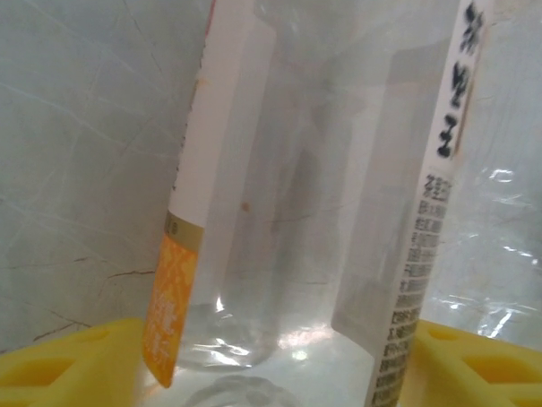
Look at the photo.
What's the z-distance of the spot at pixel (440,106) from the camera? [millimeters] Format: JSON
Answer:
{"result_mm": 63}
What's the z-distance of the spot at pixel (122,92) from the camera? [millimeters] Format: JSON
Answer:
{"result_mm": 90}
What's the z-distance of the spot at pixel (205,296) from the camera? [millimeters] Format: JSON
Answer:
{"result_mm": 104}
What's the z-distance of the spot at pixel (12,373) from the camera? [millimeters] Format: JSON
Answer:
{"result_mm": 64}
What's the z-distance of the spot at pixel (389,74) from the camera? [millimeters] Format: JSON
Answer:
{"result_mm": 120}
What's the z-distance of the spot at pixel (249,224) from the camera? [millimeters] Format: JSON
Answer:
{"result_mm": 107}
